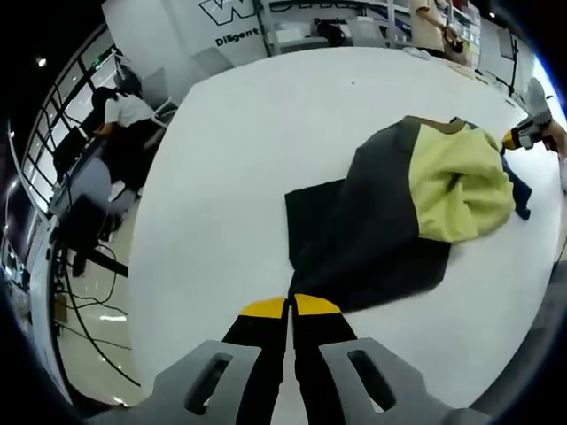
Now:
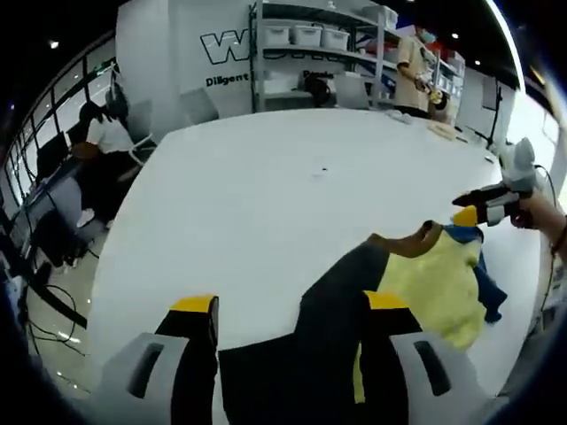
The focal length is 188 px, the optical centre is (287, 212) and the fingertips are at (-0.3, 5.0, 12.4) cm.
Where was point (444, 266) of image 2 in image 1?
[470, 149]
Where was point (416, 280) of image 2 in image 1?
[446, 153]
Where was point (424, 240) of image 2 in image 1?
[451, 124]
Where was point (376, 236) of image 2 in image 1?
[406, 118]
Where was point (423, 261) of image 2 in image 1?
[452, 139]
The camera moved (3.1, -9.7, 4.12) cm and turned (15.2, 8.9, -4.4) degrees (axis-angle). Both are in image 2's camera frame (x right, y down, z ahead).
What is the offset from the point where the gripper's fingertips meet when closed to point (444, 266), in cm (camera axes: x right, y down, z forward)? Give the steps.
In image 1: (470, 149)
Lens distortion: too large to triangulate
Depth by eye ≈ 19.3 cm
Right of the camera ≈ 22.6 cm
Down from the camera ≈ 7.9 cm
From the fingertips = (right, down, depth) − fingertips = (22.6, 7.9, 19.3) − (-0.3, 5.0, 12.4) = (22.9, 2.9, 6.9) cm
Would the fingertips close on that exact spot? no
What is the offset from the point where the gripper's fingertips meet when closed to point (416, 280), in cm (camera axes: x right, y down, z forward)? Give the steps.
In image 1: (446, 153)
Lens distortion: too large to triangulate
Depth by eye ≈ 18.7 cm
Right of the camera ≈ 16.4 cm
Down from the camera ≈ 8.7 cm
From the fingertips = (right, down, depth) − fingertips = (16.4, 8.7, 18.7) − (-0.3, 5.0, 12.4) = (16.7, 3.7, 6.3) cm
Would the fingertips close on that exact spot? no
